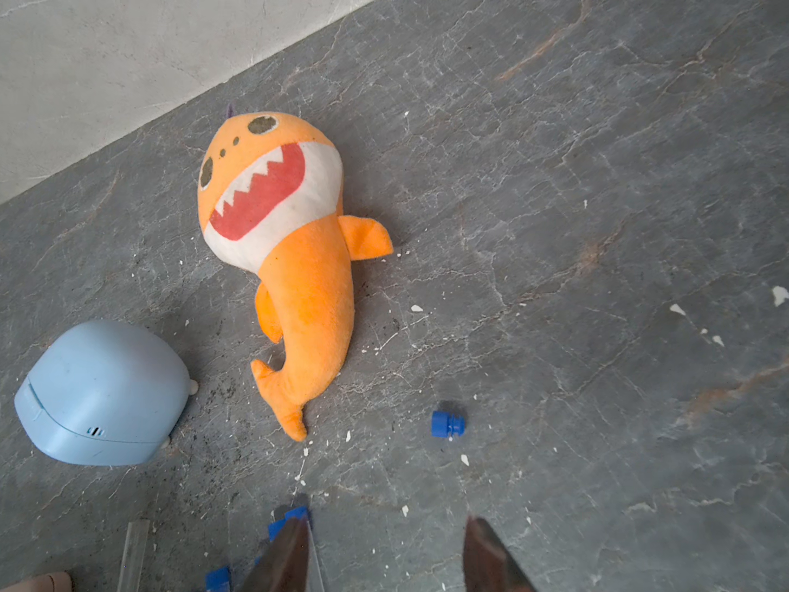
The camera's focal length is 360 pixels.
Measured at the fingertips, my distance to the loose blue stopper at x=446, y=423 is 14.3 centimeters.
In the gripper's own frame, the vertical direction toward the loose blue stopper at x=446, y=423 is down.
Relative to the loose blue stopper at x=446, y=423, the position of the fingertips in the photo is lower.
